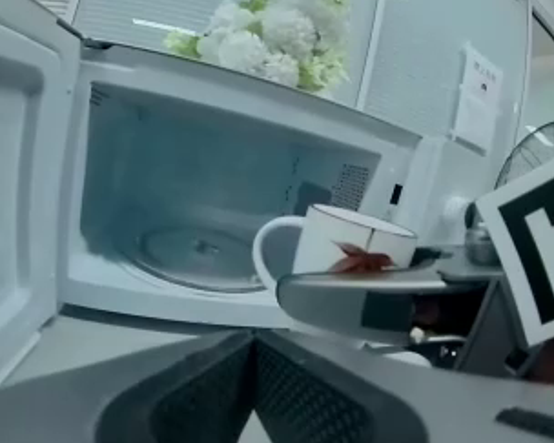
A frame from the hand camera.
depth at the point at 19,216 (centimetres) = 14
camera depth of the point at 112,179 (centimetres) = 36
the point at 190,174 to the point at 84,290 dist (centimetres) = 29
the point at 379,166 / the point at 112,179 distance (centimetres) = 36
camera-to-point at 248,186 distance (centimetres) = 50
